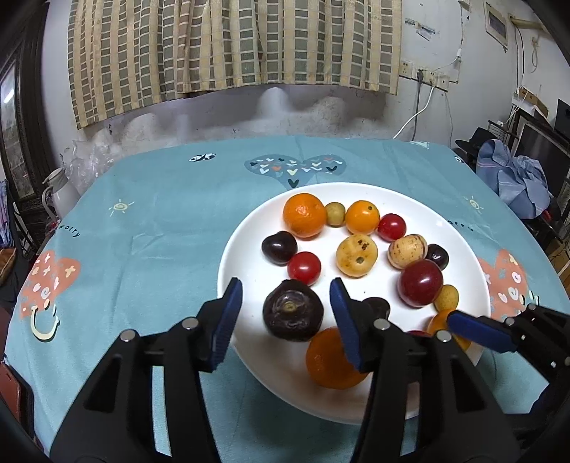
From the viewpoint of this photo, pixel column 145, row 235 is 23.3 centimeters away.
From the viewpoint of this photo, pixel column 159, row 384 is 11.5 centimeters away.
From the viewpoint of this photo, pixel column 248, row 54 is 56.7 centimeters away.
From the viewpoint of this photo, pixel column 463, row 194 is 29.9 centimeters away.
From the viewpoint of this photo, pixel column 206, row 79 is 58.5 centimeters away.
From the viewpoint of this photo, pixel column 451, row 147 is 92.5 centimeters away.
